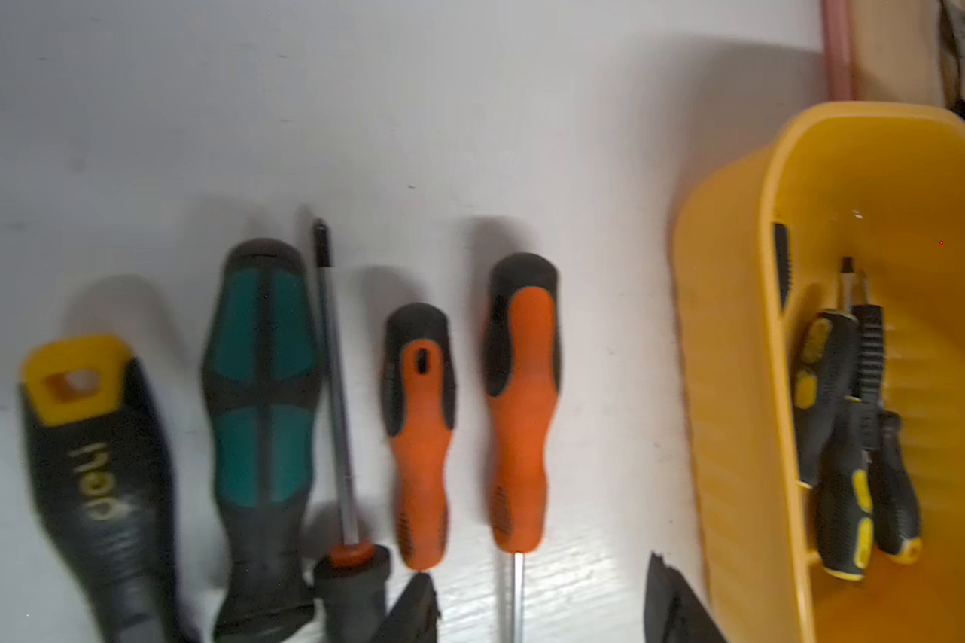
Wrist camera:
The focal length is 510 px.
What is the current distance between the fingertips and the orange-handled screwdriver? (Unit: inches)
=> 3.2 inches
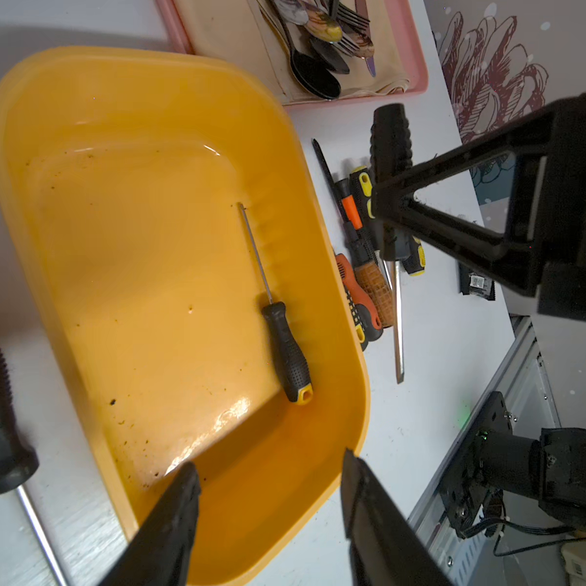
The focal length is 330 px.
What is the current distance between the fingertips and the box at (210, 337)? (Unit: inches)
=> 5.5 inches
